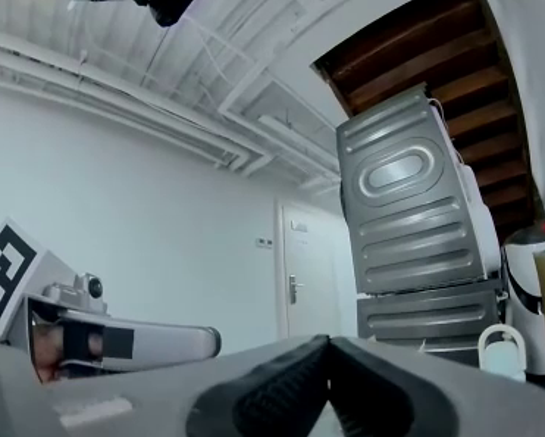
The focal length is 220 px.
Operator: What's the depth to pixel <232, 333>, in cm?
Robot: ~195.2 cm.
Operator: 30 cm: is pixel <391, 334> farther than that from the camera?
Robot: Yes.
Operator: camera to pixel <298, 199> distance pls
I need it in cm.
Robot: ~304.8 cm.
